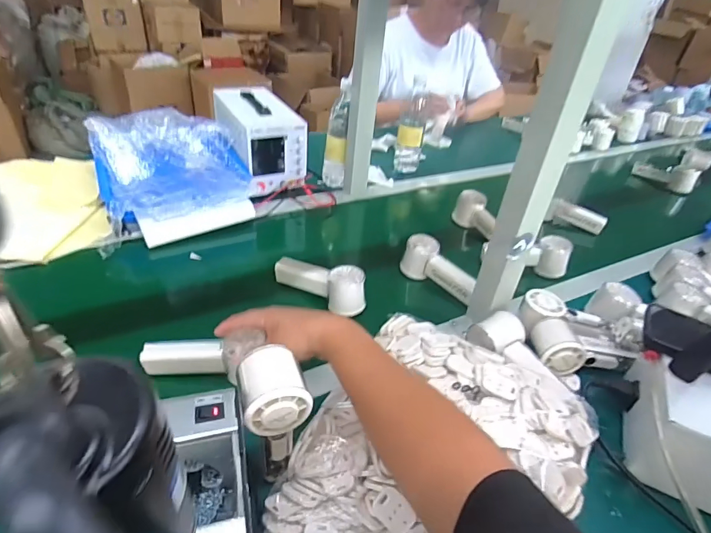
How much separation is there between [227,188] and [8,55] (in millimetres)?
2177

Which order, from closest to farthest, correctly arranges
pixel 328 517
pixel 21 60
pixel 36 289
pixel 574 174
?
pixel 328 517
pixel 36 289
pixel 574 174
pixel 21 60

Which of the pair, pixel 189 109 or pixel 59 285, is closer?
pixel 59 285

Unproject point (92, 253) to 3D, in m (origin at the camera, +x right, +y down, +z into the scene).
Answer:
(-0.412, -0.020, 0.672)

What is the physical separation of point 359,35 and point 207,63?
1.941m

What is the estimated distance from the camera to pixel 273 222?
0.961m

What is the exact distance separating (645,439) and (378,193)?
70.0 centimetres

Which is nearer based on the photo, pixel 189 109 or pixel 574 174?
pixel 574 174

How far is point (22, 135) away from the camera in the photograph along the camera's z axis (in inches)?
89.20

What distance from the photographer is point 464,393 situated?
0.475 meters

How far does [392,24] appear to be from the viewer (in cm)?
121.0

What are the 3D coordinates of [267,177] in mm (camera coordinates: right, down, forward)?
(-179, -180, 871)

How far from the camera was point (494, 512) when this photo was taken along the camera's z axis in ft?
0.916

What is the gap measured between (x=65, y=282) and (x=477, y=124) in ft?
3.628

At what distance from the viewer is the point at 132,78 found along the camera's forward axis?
7.219ft

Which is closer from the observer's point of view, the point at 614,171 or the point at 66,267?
the point at 66,267

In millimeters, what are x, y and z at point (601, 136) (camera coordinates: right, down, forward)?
(722, -381, 1261)

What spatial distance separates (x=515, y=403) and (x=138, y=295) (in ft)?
1.998

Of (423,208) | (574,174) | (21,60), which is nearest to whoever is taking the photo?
(423,208)

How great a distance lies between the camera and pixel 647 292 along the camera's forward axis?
0.737m

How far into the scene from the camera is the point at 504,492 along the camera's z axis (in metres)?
0.288

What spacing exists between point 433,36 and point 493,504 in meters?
1.297

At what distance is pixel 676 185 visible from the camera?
109.6cm
